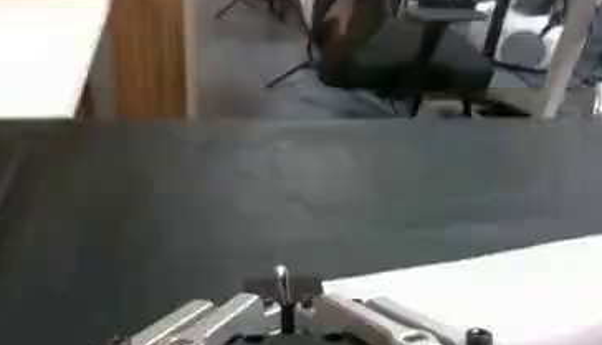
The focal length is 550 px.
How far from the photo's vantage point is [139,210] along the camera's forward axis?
1.328 ft

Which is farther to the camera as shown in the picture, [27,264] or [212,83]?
[212,83]

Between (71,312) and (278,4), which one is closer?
(71,312)

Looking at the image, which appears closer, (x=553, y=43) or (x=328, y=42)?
(x=328, y=42)

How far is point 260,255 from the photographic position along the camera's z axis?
0.380 meters

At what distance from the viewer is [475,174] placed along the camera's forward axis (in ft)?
1.623

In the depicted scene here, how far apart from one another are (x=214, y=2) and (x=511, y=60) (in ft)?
6.520

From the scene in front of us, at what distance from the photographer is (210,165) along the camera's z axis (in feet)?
1.521

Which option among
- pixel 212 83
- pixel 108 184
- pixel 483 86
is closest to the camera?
pixel 108 184

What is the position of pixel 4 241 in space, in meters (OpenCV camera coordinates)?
(-0.204, 0.048, 0.359)

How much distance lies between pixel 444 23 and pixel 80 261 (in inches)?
50.64

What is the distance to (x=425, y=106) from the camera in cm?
238.8

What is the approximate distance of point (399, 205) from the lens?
44.4 centimetres

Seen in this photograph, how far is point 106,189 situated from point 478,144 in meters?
0.347

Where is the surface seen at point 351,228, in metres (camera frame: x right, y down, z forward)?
(0.036, 0.042, 0.414)

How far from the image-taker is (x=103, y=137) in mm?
484

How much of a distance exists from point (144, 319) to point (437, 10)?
52.64 inches

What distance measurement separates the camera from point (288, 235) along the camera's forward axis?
40.1 centimetres

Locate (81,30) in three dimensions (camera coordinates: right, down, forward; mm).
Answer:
(-302, -196, 721)

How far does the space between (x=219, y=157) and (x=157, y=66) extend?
23.35 inches

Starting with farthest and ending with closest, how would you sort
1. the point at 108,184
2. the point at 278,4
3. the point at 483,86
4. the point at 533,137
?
the point at 278,4 > the point at 483,86 > the point at 533,137 > the point at 108,184

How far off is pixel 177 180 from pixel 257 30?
9.931ft

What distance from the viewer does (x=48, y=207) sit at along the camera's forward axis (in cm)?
39.6
